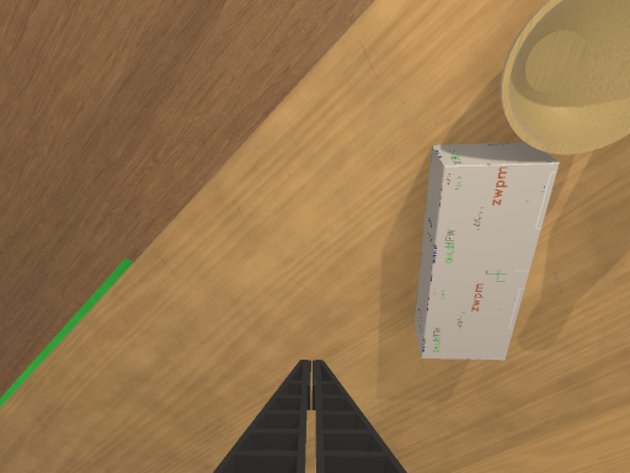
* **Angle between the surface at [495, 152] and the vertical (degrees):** 0 deg
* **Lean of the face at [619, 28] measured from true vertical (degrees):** 35 deg
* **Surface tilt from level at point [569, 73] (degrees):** 0 deg
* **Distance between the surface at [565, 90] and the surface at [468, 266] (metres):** 0.166 meters
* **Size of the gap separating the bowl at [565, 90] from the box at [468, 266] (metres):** 0.008 meters
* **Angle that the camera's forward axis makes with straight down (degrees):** 31 deg
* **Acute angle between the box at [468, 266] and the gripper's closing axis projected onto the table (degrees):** 86 deg
